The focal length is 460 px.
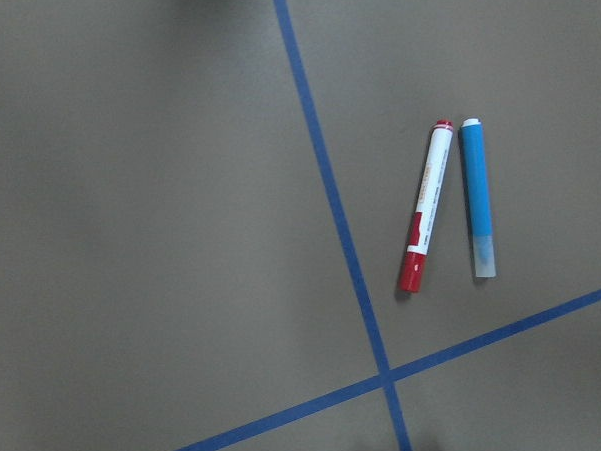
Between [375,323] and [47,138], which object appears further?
[375,323]

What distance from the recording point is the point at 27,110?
0.993 ft

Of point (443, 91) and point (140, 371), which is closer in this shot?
point (140, 371)

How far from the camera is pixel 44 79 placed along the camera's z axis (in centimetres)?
30.7

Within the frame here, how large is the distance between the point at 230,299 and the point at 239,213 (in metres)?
0.063

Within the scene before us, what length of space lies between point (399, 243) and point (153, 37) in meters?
0.241

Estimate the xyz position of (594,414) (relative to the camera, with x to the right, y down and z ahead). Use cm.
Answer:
(26.7, 17.2, 42.2)

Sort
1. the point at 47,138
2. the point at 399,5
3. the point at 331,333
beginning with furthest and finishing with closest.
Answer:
the point at 399,5 > the point at 331,333 > the point at 47,138

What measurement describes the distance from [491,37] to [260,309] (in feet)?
1.021

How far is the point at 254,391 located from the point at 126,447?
0.092 metres

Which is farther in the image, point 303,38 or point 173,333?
point 303,38

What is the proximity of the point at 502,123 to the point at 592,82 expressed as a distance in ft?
0.377

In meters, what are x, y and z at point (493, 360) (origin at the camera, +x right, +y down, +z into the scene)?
(0.163, 0.114, 0.395)

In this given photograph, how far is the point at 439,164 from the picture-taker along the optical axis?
1.239 feet

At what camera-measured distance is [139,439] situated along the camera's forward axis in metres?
0.310

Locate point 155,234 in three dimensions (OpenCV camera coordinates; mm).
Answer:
(-101, 6, 321)

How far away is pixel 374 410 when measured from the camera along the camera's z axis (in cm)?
36.1

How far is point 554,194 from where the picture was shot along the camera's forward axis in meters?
0.424

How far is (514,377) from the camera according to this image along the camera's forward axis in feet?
1.311

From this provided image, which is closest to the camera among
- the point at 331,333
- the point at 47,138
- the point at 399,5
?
the point at 47,138

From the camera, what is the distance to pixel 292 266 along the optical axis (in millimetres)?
348

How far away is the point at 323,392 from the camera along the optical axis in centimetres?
35.0

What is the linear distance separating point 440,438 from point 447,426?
0.011m
